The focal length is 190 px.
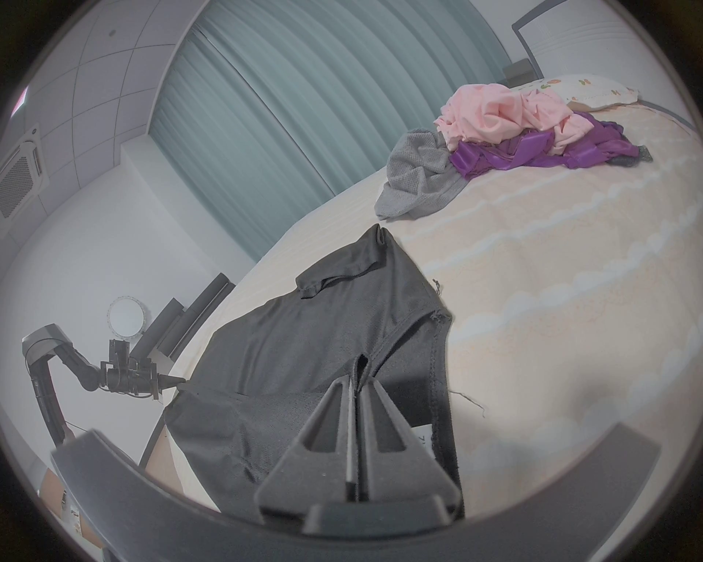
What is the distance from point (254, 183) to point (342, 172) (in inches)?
38.72

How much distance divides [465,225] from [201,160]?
2666 millimetres

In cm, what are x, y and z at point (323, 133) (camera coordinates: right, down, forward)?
(-21.5, -115.5, 125.0)

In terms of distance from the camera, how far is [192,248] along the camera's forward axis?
1.91 m

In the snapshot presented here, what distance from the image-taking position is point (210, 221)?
6.865 feet

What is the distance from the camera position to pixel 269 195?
1.77 meters

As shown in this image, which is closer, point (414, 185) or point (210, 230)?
point (414, 185)

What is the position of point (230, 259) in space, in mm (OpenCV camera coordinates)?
(-1630, -283, 2294)

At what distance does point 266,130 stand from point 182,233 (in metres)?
1.61

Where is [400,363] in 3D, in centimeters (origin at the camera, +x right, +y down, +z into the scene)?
(3.3, 5.6, 12.0)

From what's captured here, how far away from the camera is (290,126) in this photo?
1.25 m

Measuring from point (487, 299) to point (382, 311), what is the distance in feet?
0.29

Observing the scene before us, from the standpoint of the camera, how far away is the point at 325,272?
0.866 feet

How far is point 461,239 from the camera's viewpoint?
7.04 inches

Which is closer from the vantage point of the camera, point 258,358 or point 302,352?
point 302,352

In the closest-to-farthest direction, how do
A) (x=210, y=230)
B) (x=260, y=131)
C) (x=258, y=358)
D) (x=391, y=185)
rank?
(x=258, y=358) → (x=391, y=185) → (x=260, y=131) → (x=210, y=230)

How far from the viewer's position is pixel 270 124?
1.26 metres

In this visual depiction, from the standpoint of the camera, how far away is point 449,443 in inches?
2.73

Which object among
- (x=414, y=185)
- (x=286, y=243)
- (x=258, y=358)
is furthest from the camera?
(x=286, y=243)

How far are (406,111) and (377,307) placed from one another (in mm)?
1503

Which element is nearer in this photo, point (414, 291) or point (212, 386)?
point (414, 291)

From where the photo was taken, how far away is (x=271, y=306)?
1.091 feet

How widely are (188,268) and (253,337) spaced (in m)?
2.43
